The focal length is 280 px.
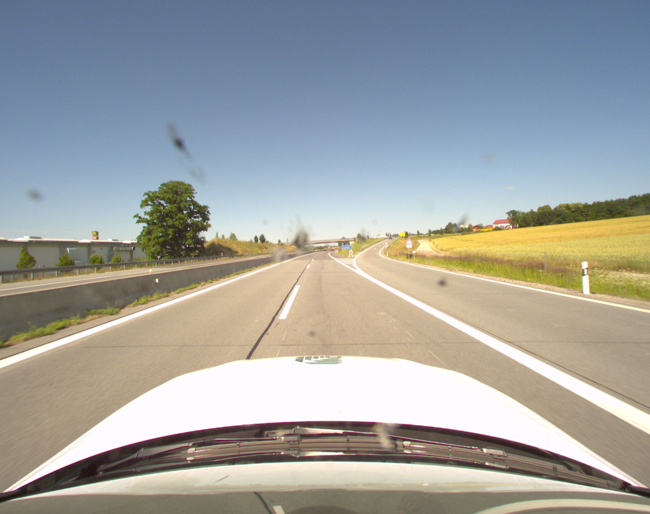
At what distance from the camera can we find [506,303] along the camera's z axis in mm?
7920

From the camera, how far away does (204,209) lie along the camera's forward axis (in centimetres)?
6895

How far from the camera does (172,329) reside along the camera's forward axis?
18.1 ft

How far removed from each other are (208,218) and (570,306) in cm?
6859

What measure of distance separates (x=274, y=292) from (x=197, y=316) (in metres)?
3.74

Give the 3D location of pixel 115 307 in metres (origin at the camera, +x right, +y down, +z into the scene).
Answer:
(-5.37, 1.28, 7.13)

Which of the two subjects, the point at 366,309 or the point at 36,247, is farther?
the point at 36,247

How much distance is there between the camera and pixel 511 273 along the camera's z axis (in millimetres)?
16374

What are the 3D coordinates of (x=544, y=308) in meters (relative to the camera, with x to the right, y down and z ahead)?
(5.37, 1.23, 7.27)

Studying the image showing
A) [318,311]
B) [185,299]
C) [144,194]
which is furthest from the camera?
[144,194]

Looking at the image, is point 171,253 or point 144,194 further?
point 171,253

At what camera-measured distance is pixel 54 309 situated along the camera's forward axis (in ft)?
19.4

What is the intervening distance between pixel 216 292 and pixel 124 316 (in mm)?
3657

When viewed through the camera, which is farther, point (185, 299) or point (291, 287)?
point (291, 287)

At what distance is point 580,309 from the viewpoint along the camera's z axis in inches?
281

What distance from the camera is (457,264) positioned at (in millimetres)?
23722

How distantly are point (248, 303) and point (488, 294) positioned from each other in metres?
7.60

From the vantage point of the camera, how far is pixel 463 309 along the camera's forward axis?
7.22 metres

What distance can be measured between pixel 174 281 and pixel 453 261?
2196cm

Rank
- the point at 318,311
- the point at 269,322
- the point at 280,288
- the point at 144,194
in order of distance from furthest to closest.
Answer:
the point at 144,194
the point at 280,288
the point at 318,311
the point at 269,322

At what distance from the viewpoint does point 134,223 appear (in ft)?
182

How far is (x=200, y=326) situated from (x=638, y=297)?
12.4 m

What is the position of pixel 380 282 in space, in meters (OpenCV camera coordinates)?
(2.51, 1.13, 13.17)
